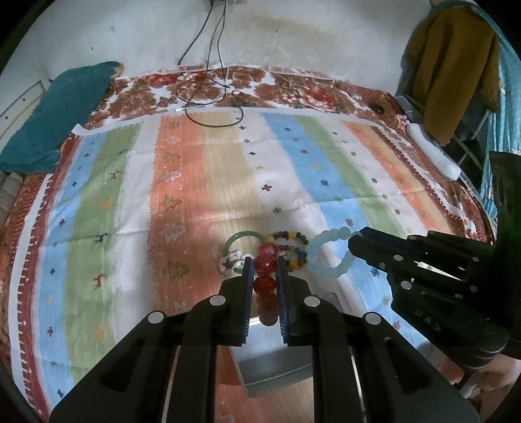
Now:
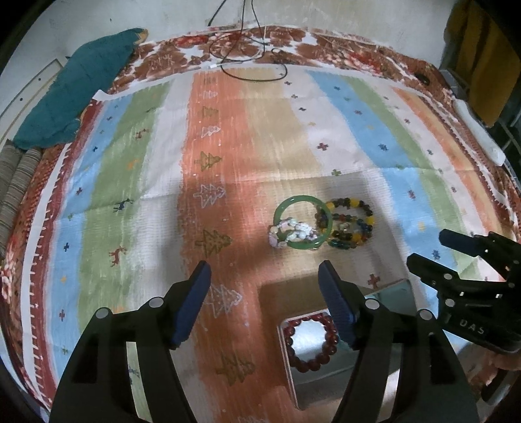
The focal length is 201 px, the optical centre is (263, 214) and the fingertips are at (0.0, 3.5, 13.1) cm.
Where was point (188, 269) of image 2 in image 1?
[157, 292]
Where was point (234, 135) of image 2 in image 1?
[192, 180]
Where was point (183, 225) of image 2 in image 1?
[152, 257]
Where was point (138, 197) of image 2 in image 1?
[115, 232]
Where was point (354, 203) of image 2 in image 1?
[291, 235]
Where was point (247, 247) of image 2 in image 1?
[202, 274]
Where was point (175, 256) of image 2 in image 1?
[147, 282]
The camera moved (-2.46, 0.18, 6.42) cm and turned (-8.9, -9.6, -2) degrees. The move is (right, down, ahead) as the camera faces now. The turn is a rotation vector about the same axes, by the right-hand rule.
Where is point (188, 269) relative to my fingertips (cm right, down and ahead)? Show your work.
Same point in image 1: (157, 292)
Lens distortion: too large to triangulate
Estimated depth ≈ 21.1 cm
Right of the camera ≈ -8.6 cm
Down from the camera ≈ 6.3 cm
From the fingertips = (right, down, depth) - fingertips = (-8.6, 6.3, 21.1) - (0.0, 3.5, 13.1) = (-8.6, 2.8, 8.0) cm
Between the fingers? no
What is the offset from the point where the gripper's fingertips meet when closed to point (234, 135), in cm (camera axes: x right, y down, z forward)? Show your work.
Same point in image 1: (192, 180)
Lens distortion: too large to triangulate
Estimated depth ≈ 31.4 cm
Right of the camera ≈ -4.9 cm
Down from the camera ≈ -13.2 cm
From the fingertips = (right, down, depth) - fingertips = (-4.9, -13.2, 31.4) - (0.0, 3.5, 13.1) = (-4.9, -16.7, 18.3) cm
Between the fingers? no
